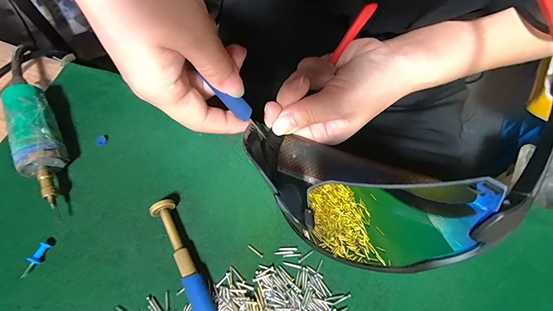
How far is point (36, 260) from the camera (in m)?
0.19
